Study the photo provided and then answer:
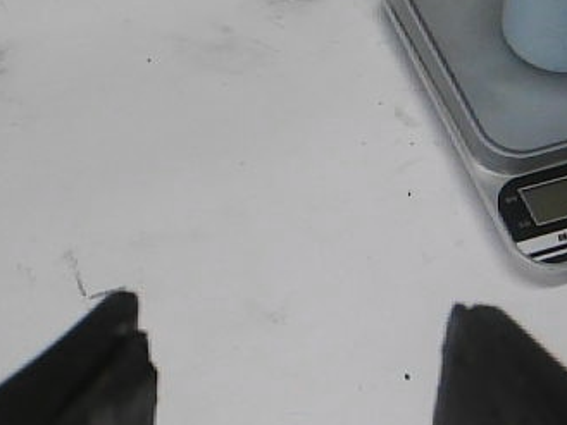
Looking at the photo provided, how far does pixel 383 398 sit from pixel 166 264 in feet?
0.39

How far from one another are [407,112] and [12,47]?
0.22 m

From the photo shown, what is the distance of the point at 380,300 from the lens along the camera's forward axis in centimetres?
40.1

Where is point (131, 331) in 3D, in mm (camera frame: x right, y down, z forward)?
(-20, 16, 114)

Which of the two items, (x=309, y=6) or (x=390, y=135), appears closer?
(x=390, y=135)

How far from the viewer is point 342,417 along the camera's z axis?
37.4 centimetres

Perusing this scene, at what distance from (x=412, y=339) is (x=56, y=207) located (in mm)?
185

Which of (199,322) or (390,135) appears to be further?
(390,135)

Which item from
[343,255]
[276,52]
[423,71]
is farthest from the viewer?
[276,52]

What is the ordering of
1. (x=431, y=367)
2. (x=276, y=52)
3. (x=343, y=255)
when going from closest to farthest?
1. (x=431, y=367)
2. (x=343, y=255)
3. (x=276, y=52)

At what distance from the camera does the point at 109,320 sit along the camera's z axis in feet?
0.36

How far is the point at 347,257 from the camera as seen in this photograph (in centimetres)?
41.2

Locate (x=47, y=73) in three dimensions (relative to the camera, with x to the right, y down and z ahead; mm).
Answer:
(-129, -76, 464)

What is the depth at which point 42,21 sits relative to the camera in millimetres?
483

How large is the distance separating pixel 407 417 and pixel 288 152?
14.8 centimetres

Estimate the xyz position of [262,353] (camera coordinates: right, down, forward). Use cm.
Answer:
(-0.9, 6.4, 38.7)

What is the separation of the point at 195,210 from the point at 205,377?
0.09 metres

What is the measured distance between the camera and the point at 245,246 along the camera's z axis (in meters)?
0.41

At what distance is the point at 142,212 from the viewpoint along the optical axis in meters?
0.42

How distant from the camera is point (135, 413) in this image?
0.11 metres

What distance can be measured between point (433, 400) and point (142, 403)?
0.28 m

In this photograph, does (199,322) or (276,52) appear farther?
(276,52)

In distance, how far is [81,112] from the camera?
17.76 inches
